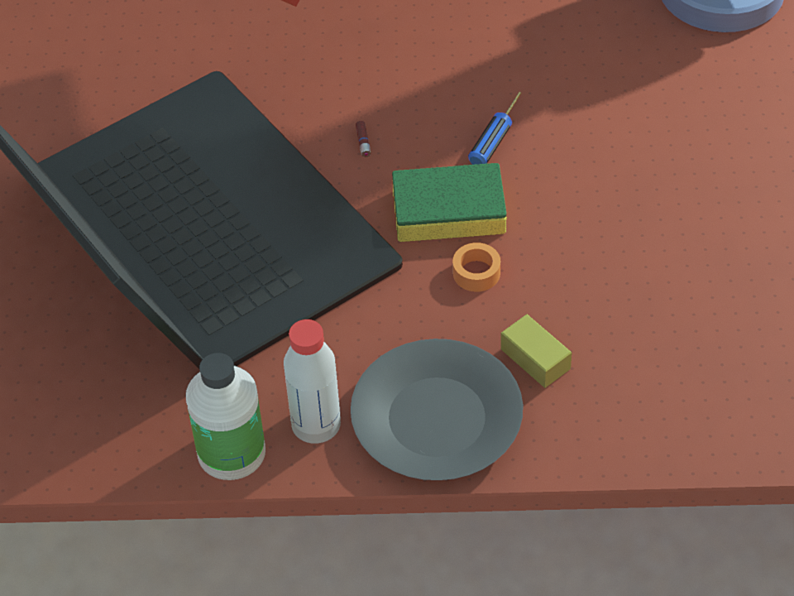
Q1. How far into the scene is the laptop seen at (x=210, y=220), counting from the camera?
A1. 1.93 m.

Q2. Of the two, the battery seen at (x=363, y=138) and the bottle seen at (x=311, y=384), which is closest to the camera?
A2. The bottle.

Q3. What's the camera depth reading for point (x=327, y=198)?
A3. 1.94 m.

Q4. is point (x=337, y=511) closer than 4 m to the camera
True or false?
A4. True.

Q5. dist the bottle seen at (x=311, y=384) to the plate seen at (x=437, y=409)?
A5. 0.15 m.

